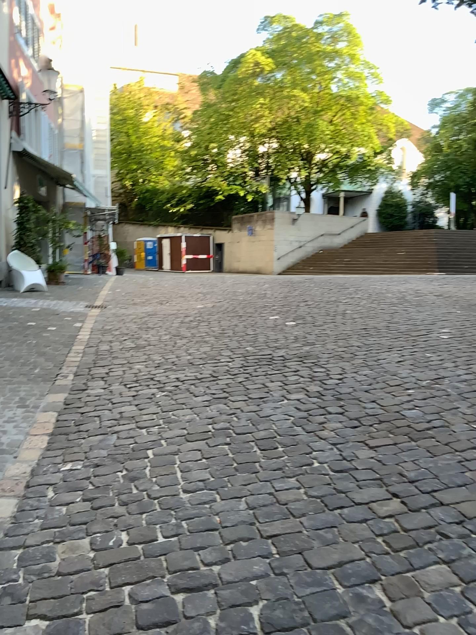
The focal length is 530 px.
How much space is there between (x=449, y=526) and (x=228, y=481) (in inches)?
43.6

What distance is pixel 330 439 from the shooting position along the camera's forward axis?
3.40 meters

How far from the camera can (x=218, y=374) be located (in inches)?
192

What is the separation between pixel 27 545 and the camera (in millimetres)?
2283

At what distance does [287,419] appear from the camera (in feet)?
12.3

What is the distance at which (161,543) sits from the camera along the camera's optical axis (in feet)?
7.46

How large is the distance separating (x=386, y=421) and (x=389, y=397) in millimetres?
551

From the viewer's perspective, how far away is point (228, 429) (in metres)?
3.59

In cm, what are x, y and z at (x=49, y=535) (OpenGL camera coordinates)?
(-84, -101, -235)

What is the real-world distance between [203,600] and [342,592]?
20.2 inches

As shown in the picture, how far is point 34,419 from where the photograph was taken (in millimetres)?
3830

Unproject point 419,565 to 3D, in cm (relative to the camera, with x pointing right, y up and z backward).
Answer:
(73, -102, -211)

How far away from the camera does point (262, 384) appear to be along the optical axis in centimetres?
457

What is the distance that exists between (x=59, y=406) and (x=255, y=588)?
259 centimetres

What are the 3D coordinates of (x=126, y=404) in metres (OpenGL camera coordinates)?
(-0.87, -0.74, -4.14)

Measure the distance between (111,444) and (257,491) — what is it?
1.11 meters

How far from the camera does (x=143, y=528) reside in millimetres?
2389
